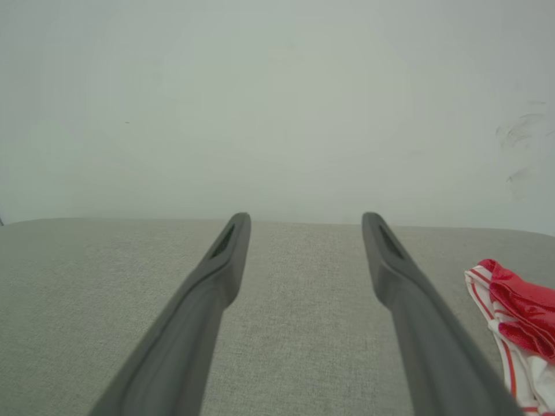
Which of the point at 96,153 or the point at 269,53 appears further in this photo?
the point at 96,153

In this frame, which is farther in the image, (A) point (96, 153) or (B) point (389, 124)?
(A) point (96, 153)

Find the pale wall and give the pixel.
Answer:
(282, 103)

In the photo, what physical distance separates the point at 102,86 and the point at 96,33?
0.109 meters

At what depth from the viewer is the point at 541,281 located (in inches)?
11.65

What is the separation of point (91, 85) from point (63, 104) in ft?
0.353

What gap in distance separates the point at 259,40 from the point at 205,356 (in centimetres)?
60.4

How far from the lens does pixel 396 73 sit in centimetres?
51.3

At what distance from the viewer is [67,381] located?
10.14 inches

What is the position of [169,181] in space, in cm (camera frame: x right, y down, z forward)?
(-27.1, -6.7, 74.1)

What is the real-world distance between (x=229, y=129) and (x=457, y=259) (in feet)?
1.679

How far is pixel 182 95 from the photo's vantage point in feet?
2.093

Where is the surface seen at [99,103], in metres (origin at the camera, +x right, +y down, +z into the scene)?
(-0.423, -0.250, 0.700)

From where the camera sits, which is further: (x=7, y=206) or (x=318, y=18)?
(x=7, y=206)

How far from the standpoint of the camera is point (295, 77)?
0.563 meters

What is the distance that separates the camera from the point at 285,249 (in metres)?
0.407

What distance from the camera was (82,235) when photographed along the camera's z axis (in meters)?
0.535

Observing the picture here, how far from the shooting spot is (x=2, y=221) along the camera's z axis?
100.5cm
